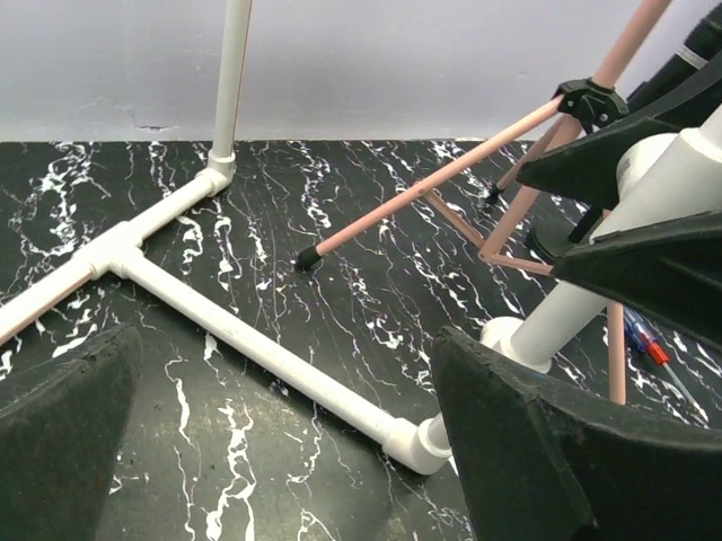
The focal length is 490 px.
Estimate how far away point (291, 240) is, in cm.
60.0
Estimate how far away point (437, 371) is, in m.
0.14
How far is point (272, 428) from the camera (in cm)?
42.6
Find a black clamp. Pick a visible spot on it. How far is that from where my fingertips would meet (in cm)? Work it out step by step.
Where the fingertips would meet: at (284, 333), depth: about 14.9 cm
Black clamp: at (591, 102), depth: about 42.4 cm
Ahead = object depth - fingertip depth = 42.4 - 14.9 = 27.5 cm
Right of the fingertips: about 26.5 cm
Down from the fingertips: about -17.0 cm
Straight-line distance = sqrt(ahead^2 + right^2 + down^2) = sqrt(27.5^2 + 26.5^2 + (-17.0)^2) = 41.8 cm
